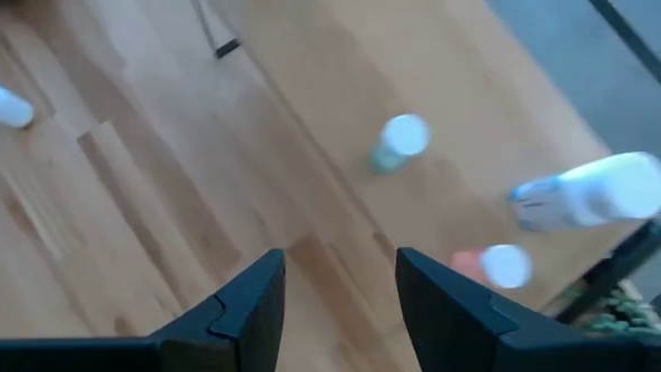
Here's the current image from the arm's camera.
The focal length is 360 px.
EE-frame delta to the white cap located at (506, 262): 10.7cm right, 5.5cm down, 9.5cm forward.
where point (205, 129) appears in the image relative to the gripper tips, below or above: Above.
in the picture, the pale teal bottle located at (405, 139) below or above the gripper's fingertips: Above.
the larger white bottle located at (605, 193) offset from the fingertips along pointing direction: 9.8cm.
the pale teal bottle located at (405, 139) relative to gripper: 4.7cm right, 1.3cm up, 12.7cm forward.
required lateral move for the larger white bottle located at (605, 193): Right.
